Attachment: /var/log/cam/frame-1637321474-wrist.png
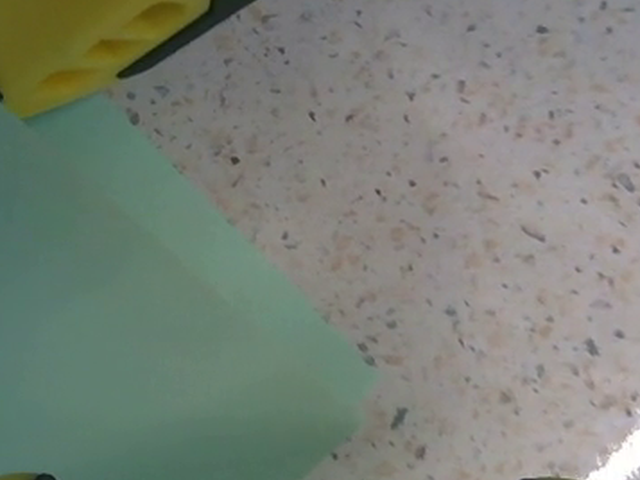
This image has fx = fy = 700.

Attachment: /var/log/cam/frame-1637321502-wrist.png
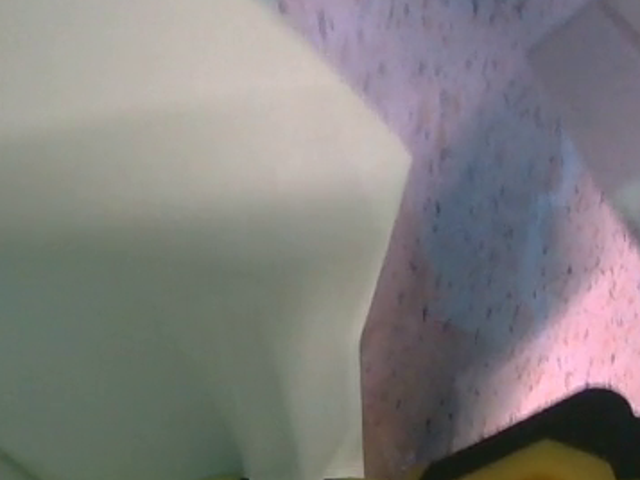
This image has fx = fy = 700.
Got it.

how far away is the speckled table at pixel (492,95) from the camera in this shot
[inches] 4.9
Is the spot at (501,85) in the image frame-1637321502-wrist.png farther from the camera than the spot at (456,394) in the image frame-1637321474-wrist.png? no
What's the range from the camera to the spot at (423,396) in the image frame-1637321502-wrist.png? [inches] 5.2
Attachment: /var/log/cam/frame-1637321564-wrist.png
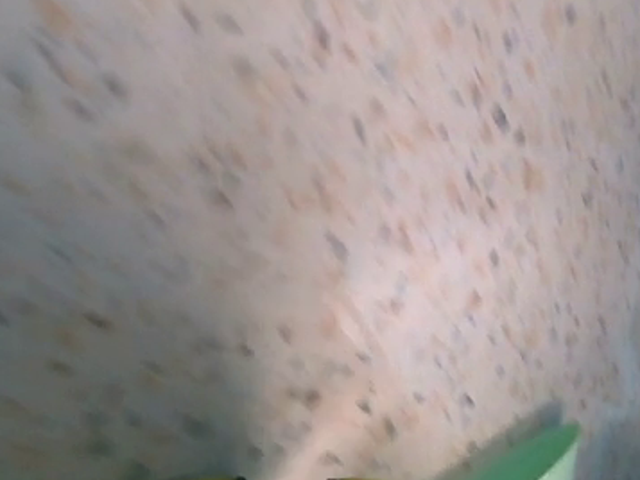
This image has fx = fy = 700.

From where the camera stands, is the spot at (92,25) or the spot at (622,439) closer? spot at (92,25)
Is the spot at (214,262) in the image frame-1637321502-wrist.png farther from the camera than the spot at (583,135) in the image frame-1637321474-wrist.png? no
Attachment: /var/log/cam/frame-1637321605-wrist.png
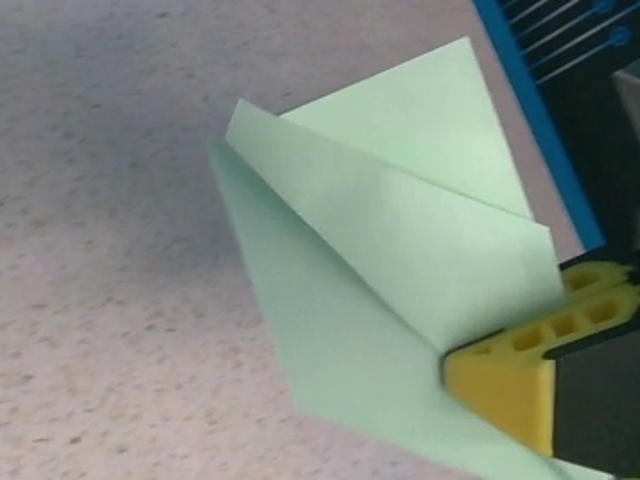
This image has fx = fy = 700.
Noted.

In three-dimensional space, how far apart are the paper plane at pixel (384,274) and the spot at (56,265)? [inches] 7.7
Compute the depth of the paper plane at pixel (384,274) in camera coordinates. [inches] 8.6
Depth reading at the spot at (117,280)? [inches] 14.3
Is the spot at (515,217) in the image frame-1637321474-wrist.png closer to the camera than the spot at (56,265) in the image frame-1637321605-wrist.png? yes
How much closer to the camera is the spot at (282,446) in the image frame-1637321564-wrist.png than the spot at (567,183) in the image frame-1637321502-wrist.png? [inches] 2.3
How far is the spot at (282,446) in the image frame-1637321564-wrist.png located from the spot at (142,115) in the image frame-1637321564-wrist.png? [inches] 2.0
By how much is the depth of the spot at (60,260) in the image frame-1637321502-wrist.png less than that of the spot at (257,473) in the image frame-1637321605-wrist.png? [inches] 12.2
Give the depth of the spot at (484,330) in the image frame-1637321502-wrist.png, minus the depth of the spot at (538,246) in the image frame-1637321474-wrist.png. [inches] -1.0
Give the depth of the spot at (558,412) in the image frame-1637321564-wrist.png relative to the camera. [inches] 6.3
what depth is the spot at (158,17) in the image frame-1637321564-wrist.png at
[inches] 3.0
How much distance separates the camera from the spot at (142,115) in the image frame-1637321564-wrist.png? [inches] 3.0
